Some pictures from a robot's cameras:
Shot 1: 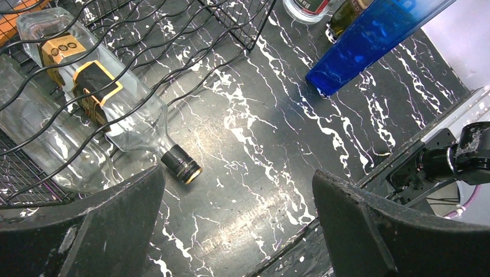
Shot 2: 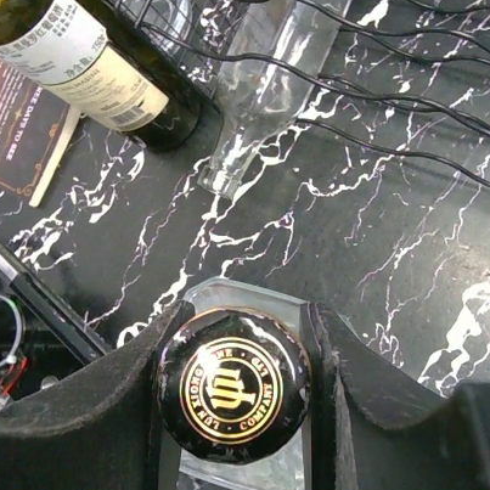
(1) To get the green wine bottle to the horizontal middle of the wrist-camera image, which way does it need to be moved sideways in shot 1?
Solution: Left
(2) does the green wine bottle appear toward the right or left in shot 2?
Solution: Left
